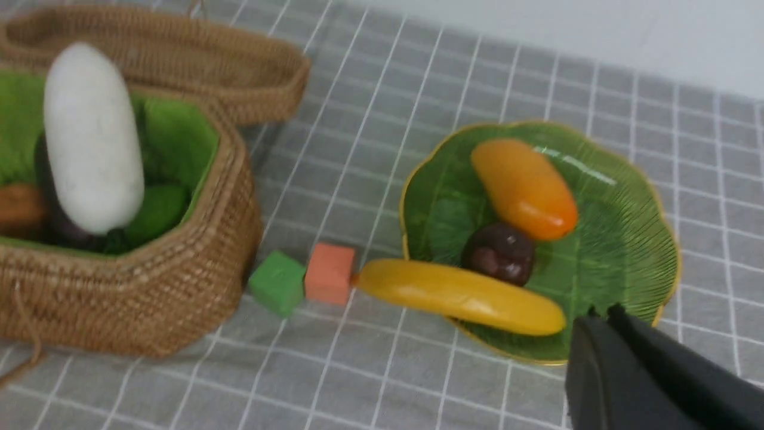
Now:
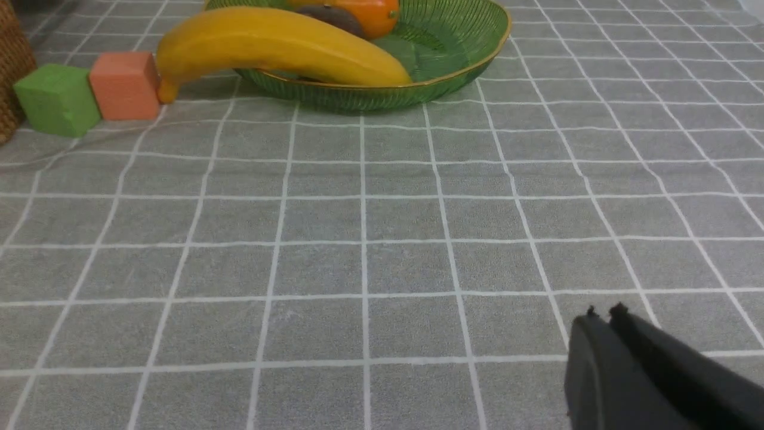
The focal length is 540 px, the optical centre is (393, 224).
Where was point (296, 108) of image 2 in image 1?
[457, 328]
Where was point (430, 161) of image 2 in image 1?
[561, 427]
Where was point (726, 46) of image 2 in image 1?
out of view
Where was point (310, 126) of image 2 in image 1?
[466, 353]
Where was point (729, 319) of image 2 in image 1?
out of view
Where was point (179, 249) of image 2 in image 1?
out of view
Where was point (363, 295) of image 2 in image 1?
out of view
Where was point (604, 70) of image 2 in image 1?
[755, 326]
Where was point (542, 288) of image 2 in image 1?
out of view
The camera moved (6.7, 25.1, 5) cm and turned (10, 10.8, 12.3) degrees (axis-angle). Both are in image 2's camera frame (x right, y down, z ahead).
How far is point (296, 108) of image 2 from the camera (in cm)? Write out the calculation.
Match in image 1: (457, 328)
Lens distortion: small
Corrected for the turn = (457, 328) rotated by (-10, -10.8, -12.3) degrees = (388, 422)
Shift in y = 422 - 108 = 314 px
Pixels from centre = 422 - 224 = 198 px
Depth = (focal length · move down - pixels from centre · move ahead) / shift = (540 · 25.1 - 198 · 5) / 314 = (13554 - 990) / 314 = 12564 / 314 = 40.0 cm
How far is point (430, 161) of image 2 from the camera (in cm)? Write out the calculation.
Match in image 1: (561, 427)
Lens distortion: small
Corrected for the turn = (561, 427) rotated by (-10, -10.8, -12.3) degrees = (514, 497)
Shift in y = 497 - 161 = 336 px
Pixels from centre = 497 - 224 = 273 px
Depth = (focal length · move down - pixels from centre · move ahead) / shift = (540 · 25.1 - 273 · 5) / 336 = (13554 - 1365) / 336 = 12189 / 336 = 36.3 cm
